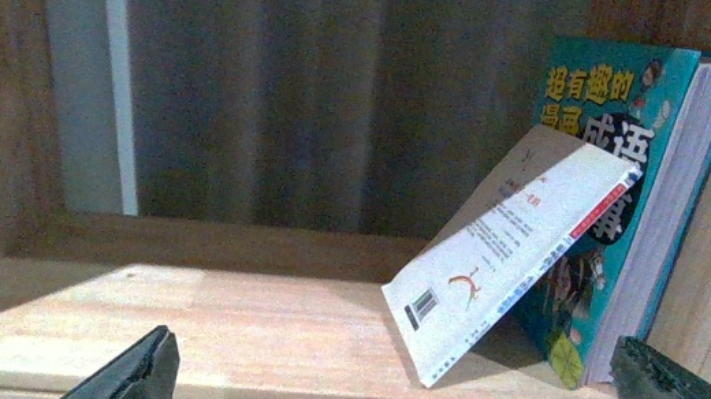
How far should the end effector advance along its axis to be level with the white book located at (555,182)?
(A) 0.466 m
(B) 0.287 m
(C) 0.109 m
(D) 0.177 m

(B) 0.287 m

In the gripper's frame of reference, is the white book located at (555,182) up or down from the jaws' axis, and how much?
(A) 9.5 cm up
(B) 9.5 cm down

(B) 9.5 cm down

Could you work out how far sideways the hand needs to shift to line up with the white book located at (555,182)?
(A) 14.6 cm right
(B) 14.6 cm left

(A) 14.6 cm right

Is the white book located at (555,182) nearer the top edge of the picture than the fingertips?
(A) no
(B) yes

(B) yes

